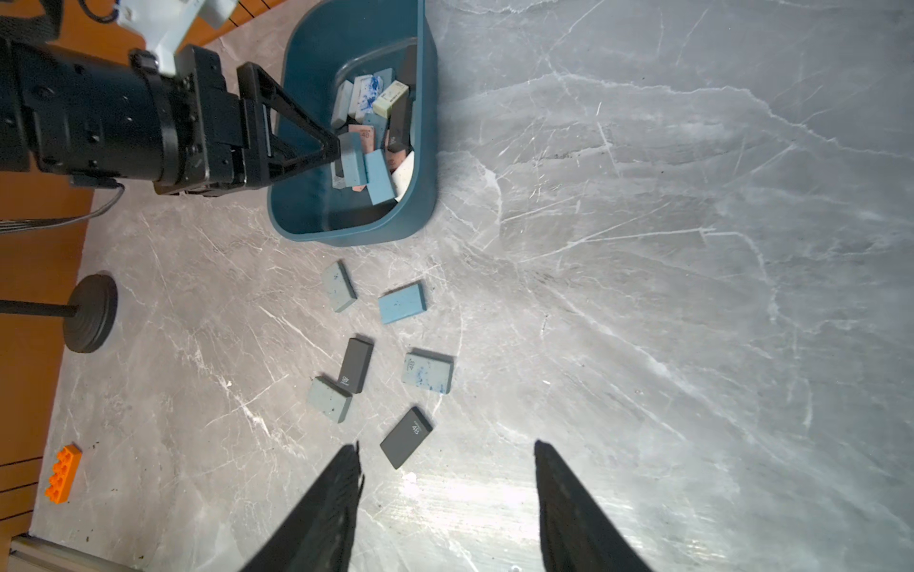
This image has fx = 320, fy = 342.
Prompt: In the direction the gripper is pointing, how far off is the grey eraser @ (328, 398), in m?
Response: Around 0.169 m forward.

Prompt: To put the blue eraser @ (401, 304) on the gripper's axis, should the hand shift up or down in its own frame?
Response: Move down.

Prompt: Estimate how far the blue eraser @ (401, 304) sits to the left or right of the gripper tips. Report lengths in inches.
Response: That's 1.8 in left.

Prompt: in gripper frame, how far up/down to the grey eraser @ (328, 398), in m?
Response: Move the gripper 0.149 m down.

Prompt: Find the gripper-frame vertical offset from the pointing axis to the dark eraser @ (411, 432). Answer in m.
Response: It's 0.147 m down in the gripper's frame.

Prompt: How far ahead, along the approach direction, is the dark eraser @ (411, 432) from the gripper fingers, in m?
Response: Roughly 0.131 m ahead of the tips.

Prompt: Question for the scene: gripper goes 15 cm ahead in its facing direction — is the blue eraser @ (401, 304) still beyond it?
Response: Yes.

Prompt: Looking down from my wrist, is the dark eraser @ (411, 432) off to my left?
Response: Yes.

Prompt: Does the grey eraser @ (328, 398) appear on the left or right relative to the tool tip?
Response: Easy: left.

